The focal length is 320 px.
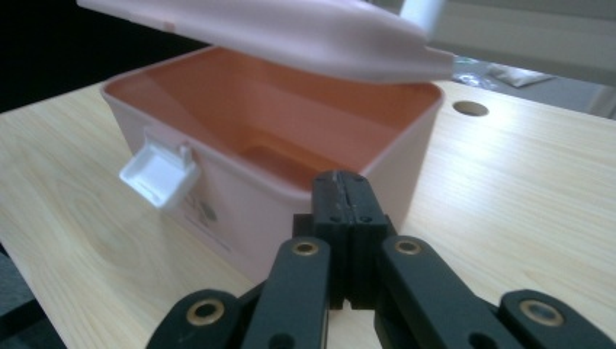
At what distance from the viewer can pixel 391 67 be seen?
13.3 cm

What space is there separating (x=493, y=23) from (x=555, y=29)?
0.238 metres

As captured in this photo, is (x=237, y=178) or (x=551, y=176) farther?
(x=551, y=176)

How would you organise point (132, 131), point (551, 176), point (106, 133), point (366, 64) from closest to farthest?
point (366, 64)
point (132, 131)
point (551, 176)
point (106, 133)

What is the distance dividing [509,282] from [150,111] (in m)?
0.320

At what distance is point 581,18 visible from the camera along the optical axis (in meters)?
1.225

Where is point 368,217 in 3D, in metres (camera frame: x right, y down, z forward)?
(0.016, 0.011, 0.082)

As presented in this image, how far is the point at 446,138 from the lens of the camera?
40.0cm

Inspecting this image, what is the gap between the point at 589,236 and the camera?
28.1 centimetres

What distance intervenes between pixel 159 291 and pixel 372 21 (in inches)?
9.38

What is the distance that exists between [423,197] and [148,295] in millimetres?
262

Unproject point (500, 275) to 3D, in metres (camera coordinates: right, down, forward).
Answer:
(0.155, 0.080, 0.251)

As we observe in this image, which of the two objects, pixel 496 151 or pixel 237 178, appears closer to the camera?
pixel 237 178

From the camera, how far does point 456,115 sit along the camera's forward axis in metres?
0.449

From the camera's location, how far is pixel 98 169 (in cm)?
35.9

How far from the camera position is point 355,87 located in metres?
0.270

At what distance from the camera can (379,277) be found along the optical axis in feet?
0.247

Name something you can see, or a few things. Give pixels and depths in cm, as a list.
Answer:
- box (240,146): 35.9 cm
